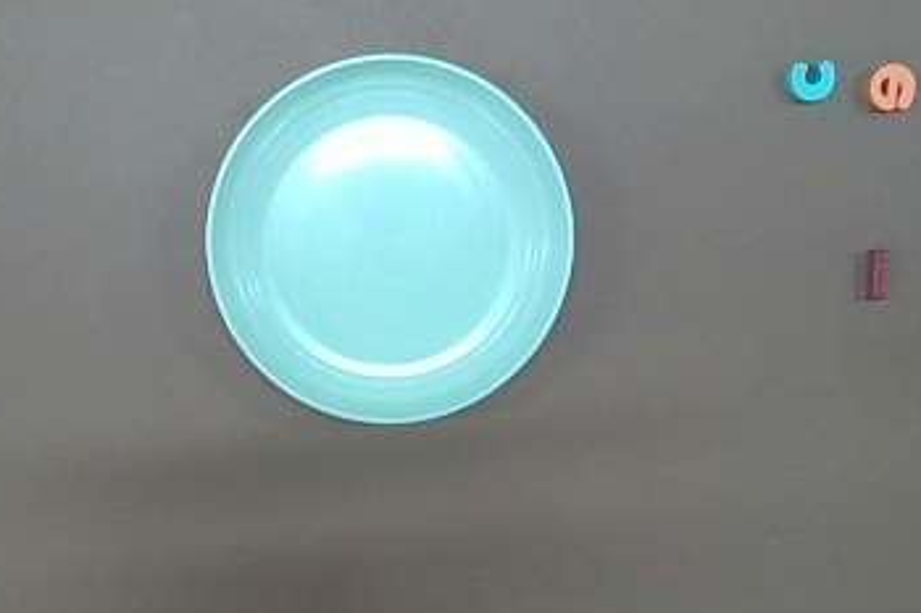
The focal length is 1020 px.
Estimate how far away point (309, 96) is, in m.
0.544
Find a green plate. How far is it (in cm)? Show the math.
Position in the image: (388, 238)
Opposite edges: (203, 239), (574, 239)
Size in the image = 574 - 203 = 371 px
Actual size ≈ 20.0 cm
Depth = focal length · actual size / size in the image = 1020 · 20.0 / 371 = 55.0 cm
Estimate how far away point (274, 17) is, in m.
0.554
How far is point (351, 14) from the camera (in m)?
0.554
